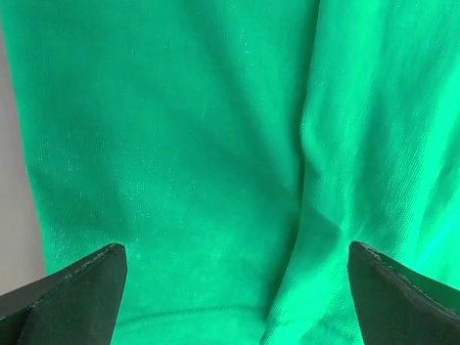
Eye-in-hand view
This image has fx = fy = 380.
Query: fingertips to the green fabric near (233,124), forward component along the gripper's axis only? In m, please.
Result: 0.020 m.
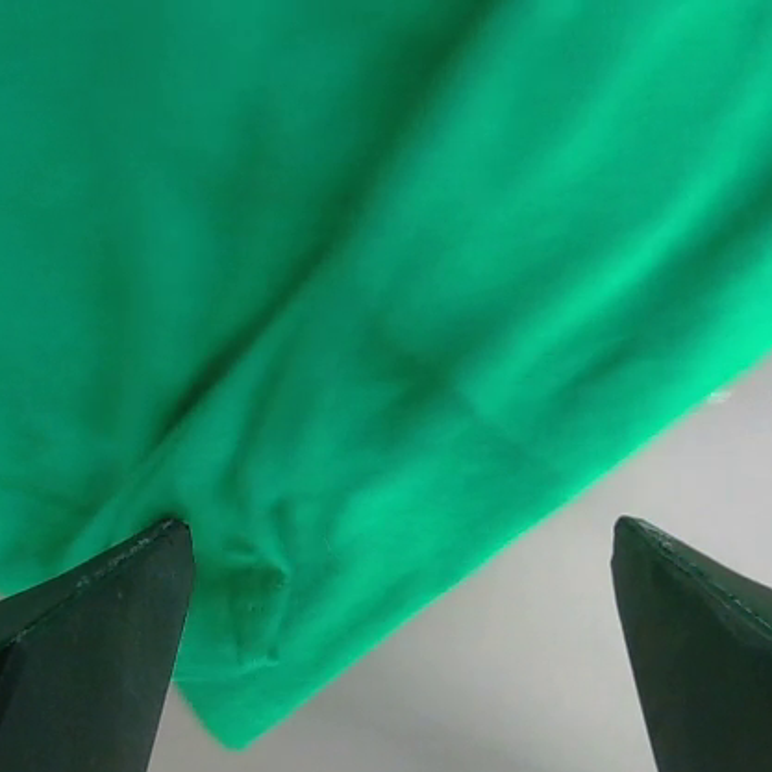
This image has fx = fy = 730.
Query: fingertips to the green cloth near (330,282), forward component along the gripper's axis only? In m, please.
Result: 0.031 m.
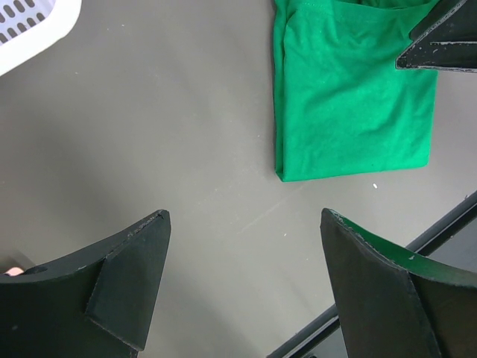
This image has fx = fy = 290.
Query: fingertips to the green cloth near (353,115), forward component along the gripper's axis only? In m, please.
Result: 0.199 m.
